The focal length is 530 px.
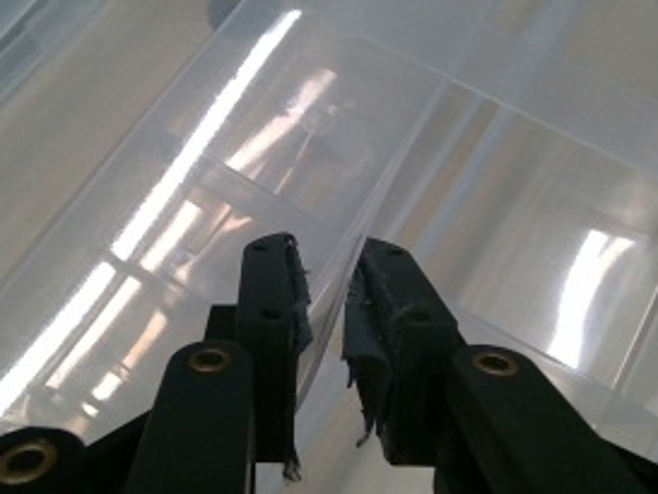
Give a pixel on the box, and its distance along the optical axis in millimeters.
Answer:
(514,112), 325 millimeters

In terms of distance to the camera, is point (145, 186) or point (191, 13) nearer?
point (145, 186)

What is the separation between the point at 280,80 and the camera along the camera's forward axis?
1.061 feet

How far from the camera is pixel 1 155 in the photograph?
29.7 cm

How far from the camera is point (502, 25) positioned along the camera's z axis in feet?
1.135

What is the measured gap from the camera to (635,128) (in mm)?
320

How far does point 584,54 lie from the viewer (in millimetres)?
339

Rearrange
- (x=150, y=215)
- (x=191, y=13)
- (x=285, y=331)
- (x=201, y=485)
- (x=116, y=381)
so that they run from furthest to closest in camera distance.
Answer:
(x=191, y=13) > (x=150, y=215) > (x=116, y=381) > (x=285, y=331) > (x=201, y=485)

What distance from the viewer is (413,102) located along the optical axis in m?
0.321

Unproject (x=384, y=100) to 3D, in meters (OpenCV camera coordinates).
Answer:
(0.033, -0.089, 0.321)

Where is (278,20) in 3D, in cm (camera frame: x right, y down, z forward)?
(-3.3, -14.7, 33.9)

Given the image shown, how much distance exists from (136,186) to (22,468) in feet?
0.850

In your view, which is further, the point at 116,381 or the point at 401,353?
the point at 116,381

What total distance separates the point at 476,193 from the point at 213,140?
0.506 feet

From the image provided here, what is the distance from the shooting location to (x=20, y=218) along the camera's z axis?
284mm

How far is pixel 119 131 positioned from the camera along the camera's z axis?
30.7 cm

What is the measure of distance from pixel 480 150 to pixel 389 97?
0.205 feet

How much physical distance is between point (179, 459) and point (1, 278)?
0.274 meters
